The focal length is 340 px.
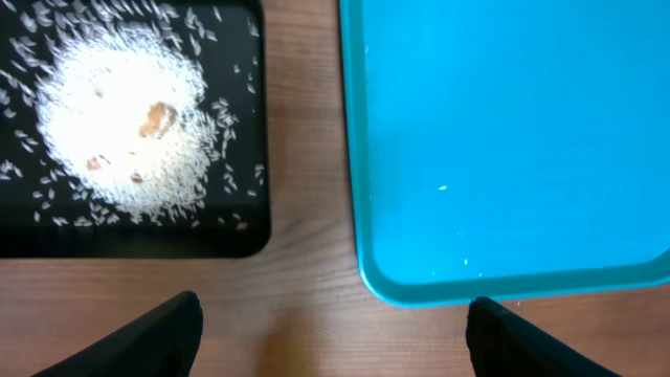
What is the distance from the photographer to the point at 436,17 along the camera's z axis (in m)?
0.242

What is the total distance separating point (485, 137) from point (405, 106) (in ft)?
0.228

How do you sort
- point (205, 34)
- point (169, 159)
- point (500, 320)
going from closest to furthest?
1. point (500, 320)
2. point (205, 34)
3. point (169, 159)

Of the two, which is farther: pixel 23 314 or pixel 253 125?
pixel 23 314

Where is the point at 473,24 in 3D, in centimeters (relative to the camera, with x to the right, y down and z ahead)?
(10.0, -12.0, 24.5)

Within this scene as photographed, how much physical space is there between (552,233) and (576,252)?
0.108 feet

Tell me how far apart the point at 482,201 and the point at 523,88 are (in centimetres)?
9.4

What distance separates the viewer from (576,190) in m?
0.285

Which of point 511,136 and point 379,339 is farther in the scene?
point 379,339

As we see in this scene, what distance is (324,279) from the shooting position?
301 mm

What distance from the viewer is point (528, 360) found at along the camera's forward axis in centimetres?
6.7

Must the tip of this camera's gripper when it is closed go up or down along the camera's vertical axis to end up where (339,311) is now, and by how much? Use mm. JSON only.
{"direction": "down", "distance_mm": 78}

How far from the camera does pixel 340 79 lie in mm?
255

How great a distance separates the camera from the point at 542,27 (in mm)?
247

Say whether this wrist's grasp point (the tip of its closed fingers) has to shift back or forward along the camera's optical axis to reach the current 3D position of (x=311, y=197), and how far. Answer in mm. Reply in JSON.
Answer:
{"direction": "forward", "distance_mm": 184}

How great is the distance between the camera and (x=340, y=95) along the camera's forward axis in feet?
0.847

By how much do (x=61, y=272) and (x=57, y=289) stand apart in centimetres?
1.7

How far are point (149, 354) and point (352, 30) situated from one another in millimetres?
227

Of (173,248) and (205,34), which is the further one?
(173,248)

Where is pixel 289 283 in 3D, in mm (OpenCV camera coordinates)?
(-41, 83, 300)

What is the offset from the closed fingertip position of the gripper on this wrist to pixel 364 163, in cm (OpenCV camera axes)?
(2.4, -5.4, 17.2)

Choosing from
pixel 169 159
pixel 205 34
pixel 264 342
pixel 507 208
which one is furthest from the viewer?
pixel 264 342

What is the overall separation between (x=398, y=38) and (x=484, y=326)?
8.47 inches

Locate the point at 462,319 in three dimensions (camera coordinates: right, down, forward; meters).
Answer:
(0.119, 0.122, 0.318)

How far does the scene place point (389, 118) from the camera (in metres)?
0.261

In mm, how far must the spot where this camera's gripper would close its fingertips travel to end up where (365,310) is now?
231

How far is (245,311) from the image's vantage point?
1.004 feet
